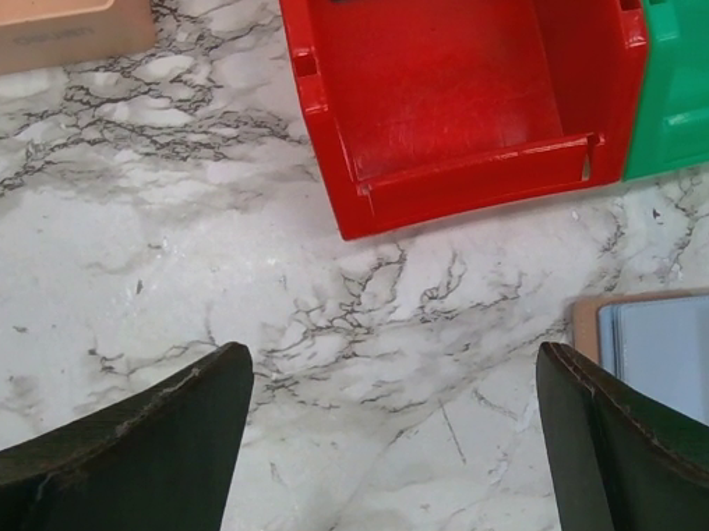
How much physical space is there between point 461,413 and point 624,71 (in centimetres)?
16.0

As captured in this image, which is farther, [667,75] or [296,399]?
[296,399]

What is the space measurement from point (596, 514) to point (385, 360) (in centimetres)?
18.2

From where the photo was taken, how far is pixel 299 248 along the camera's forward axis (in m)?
0.281

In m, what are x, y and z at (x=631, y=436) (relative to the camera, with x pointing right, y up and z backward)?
(0.040, -0.025, -0.082)

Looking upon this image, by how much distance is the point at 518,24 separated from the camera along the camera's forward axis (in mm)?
275

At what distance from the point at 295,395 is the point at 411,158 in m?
0.120

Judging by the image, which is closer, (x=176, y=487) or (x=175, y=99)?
(x=176, y=487)

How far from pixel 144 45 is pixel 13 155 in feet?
0.252

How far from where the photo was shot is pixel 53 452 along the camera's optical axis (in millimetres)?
85

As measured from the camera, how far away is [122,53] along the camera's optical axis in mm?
288

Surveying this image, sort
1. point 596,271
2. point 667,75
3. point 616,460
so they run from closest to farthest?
point 616,460 → point 667,75 → point 596,271

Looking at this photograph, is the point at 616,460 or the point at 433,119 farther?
the point at 433,119

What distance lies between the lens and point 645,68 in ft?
0.664

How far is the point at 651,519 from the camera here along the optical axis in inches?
2.92

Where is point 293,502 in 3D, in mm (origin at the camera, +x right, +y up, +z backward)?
(-27, -108, -278)

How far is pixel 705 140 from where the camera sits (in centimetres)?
22.9

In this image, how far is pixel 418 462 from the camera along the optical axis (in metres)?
0.275

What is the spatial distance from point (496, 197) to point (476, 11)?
9.7 centimetres

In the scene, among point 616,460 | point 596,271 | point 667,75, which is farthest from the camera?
point 596,271

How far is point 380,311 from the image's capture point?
27.8 cm

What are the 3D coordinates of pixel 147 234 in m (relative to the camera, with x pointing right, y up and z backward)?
(-0.092, 0.014, -0.285)

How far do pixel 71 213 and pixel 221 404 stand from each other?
7.70 inches
